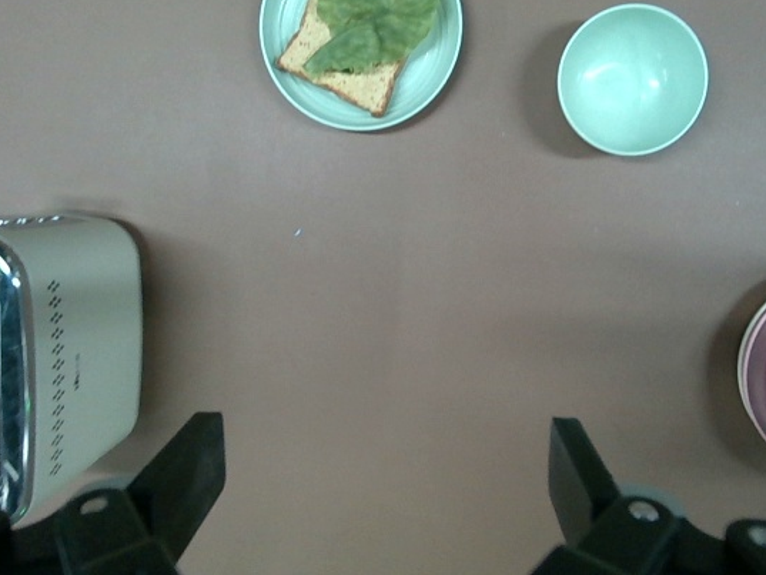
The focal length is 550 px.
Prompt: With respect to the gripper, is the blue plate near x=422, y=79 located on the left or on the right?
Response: Right, no doubt.

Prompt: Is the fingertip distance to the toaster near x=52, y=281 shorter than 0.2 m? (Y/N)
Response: N

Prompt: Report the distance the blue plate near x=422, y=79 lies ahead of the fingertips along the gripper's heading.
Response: About 39.8 cm, forward only.

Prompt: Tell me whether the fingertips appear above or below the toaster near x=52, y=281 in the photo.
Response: In the photo, the fingertips are below the toaster near x=52, y=281.

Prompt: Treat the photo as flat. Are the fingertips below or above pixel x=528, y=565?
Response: In the photo, the fingertips are above pixel x=528, y=565.

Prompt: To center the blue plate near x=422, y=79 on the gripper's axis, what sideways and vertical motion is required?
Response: Move the gripper 1.0 cm right and 18.5 cm up.

